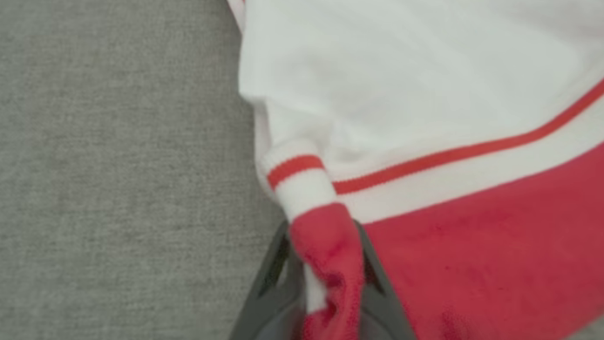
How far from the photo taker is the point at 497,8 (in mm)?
147

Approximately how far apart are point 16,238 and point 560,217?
142 millimetres

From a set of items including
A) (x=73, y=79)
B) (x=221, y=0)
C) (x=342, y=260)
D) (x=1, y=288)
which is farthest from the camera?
(x=221, y=0)

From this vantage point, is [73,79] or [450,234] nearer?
[450,234]

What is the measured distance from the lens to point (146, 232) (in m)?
0.11

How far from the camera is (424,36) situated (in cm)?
13.7

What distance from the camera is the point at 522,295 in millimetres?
96

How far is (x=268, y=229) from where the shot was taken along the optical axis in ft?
0.37

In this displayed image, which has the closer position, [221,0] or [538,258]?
[538,258]

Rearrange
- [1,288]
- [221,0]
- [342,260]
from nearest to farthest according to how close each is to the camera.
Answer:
1. [342,260]
2. [1,288]
3. [221,0]

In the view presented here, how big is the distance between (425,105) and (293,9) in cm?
5.0

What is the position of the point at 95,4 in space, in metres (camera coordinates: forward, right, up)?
(0.176, -0.081, 0.065)

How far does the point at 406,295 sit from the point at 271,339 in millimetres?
39

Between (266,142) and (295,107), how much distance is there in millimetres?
14

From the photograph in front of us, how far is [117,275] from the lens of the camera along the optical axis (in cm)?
10.6

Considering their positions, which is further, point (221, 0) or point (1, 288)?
point (221, 0)

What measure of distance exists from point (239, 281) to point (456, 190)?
2.37 inches

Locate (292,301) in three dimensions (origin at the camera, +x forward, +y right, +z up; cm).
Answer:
(7.8, -0.2, -2.5)

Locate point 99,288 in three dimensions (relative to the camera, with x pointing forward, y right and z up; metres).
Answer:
(0.105, -0.049, -0.029)

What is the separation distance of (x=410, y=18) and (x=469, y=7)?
0.99 inches

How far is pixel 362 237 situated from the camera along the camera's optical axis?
90mm

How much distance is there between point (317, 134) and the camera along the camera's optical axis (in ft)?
0.37

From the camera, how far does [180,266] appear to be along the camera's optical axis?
107 mm
